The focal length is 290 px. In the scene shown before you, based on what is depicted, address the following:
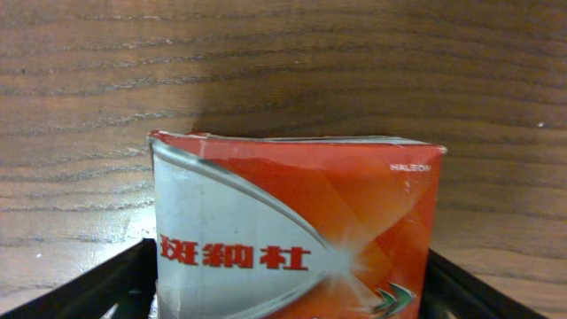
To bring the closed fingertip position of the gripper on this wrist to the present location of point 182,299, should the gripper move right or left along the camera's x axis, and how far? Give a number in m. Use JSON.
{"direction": "left", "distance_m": 0.024}

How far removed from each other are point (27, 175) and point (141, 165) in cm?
4.0

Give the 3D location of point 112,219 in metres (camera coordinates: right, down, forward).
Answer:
(-0.060, 0.022, 0.101)

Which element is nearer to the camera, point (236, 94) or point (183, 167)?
point (183, 167)

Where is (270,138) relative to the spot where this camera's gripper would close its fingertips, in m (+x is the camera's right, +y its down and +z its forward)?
(-0.003, -0.041, 0.002)

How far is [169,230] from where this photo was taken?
0.220ft

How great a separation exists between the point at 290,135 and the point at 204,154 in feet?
0.128

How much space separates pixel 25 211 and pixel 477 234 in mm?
162

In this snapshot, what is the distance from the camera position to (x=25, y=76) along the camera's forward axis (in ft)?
0.302

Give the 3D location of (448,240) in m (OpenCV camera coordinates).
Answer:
(0.061, 0.030, 0.104)

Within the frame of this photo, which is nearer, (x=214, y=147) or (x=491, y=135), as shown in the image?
(x=214, y=147)

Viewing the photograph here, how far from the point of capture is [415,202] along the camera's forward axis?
0.212 ft

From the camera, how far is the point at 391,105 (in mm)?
95

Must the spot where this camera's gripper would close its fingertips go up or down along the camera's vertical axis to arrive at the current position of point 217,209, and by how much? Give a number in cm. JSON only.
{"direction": "up", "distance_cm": 2.3}

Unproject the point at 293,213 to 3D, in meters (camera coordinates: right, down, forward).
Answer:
(0.003, 0.012, 0.065)

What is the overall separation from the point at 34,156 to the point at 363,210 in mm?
108

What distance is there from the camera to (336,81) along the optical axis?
0.093 m

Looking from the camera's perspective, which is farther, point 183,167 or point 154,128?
point 154,128

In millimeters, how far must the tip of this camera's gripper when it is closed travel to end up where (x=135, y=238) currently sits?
53

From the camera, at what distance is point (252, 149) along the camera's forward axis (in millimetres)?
64

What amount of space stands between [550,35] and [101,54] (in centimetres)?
14.3

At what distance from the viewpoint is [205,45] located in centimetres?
9.1

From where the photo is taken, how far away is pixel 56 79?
0.303 ft

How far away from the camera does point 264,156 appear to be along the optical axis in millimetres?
64

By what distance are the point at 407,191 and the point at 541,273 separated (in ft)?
0.293
